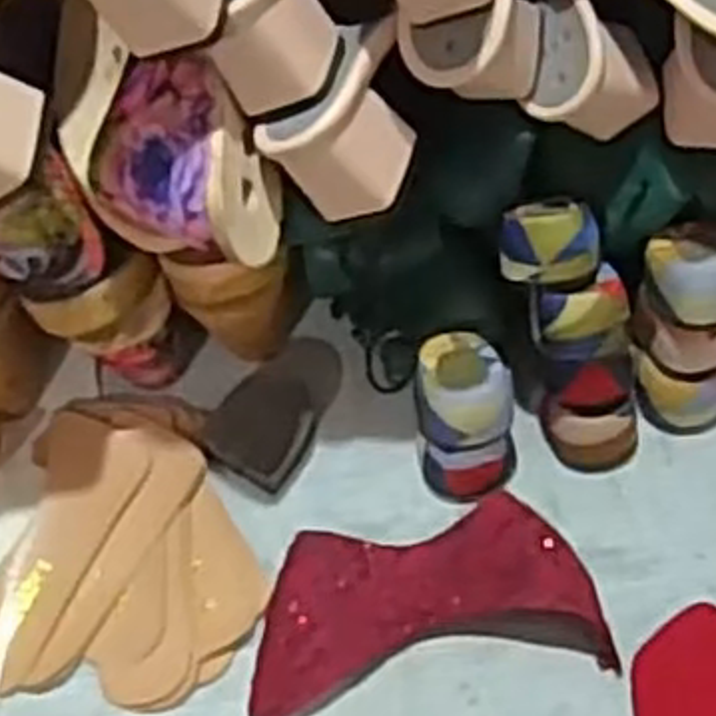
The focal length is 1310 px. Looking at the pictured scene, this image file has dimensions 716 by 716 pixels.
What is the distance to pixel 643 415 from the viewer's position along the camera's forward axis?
75.7 cm

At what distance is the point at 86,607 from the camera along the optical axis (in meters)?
0.71

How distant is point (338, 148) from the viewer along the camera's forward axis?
1.970 ft

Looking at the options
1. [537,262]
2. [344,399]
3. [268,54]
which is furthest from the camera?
[344,399]

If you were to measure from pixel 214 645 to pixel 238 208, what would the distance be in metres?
0.23

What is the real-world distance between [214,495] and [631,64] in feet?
1.07

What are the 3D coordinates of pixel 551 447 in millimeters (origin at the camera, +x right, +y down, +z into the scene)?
(111, 51, 748)

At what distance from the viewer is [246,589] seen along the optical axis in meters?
0.71

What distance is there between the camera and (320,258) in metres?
0.70

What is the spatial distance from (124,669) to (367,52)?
13.24 inches

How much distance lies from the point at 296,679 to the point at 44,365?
23.6 centimetres

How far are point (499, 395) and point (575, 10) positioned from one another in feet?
0.67

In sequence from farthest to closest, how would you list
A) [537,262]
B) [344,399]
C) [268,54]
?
[344,399]
[537,262]
[268,54]

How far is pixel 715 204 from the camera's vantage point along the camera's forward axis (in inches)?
28.25

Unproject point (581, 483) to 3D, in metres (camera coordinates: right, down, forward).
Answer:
(0.125, 0.070, 0.735)

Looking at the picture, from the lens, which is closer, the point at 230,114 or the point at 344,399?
the point at 230,114

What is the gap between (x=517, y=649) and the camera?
2.220ft

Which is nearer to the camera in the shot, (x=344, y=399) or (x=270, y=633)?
(x=270, y=633)

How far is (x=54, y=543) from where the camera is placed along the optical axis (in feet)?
2.38

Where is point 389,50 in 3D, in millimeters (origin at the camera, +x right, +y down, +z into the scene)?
(15, -147, 616)

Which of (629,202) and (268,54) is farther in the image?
(629,202)

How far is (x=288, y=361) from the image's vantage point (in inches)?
31.22

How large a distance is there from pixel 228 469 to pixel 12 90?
263mm
